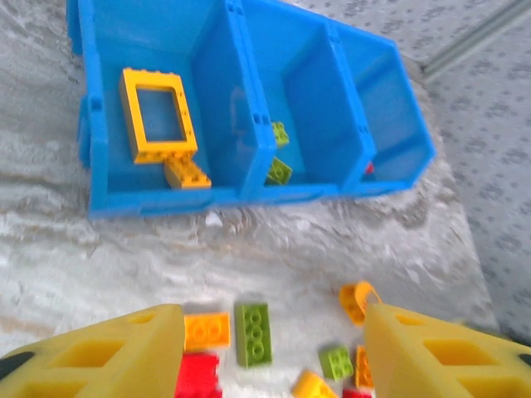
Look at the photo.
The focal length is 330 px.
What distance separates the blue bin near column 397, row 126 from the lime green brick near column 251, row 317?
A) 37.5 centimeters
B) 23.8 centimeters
A
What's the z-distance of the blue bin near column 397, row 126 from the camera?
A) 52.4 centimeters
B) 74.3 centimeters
A
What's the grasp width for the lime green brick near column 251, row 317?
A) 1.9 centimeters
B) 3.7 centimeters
B
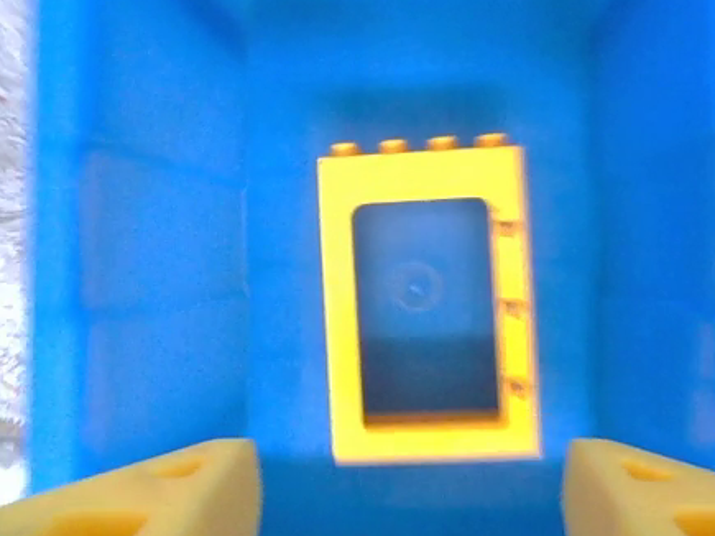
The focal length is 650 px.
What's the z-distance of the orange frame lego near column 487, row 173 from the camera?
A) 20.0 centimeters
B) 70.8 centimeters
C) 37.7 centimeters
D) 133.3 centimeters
A
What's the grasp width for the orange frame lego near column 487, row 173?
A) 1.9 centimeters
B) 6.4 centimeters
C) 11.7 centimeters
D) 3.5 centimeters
B
